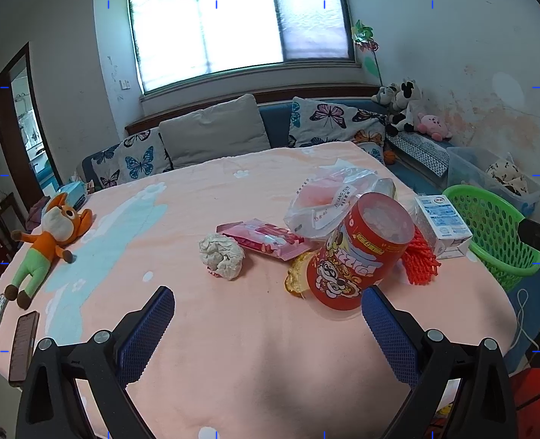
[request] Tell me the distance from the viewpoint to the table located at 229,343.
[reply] It's 215 millimeters away.
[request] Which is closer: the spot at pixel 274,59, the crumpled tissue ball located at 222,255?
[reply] Going with the crumpled tissue ball located at 222,255.
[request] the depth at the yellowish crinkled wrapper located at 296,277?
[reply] Depth: 263 millimeters.
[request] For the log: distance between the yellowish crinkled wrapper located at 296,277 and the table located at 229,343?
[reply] approx 106 millimeters
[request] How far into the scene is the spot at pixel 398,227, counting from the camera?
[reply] 160 millimeters.
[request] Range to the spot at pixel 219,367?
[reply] Somewhere near 192 millimeters.
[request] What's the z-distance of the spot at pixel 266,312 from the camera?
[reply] About 245 millimeters.
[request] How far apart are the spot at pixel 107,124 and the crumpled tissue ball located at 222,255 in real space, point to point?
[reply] Just about 1685 millimeters.
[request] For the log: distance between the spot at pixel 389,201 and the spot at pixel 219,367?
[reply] Just about 221 millimeters.
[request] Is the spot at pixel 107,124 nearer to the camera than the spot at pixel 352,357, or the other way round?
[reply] Pretty sure it's the spot at pixel 352,357.
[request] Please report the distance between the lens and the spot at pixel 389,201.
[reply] Depth: 178 millimeters.
